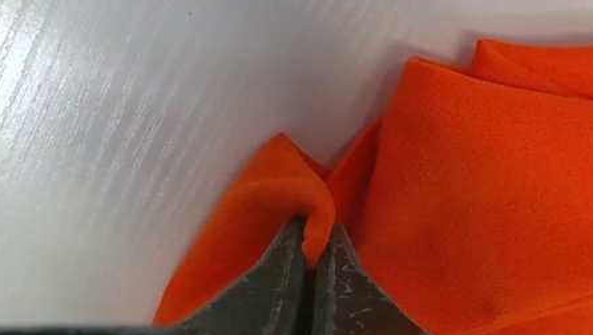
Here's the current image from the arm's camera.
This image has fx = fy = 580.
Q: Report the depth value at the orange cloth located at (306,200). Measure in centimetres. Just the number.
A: 15.1
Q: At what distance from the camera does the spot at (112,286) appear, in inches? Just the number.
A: 7.1
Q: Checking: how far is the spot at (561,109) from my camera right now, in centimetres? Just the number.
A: 17.0
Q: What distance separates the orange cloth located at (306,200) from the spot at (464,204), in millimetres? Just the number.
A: 49
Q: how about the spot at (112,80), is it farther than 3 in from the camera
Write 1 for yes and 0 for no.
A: 1
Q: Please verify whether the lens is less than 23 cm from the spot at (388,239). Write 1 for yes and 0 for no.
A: 1
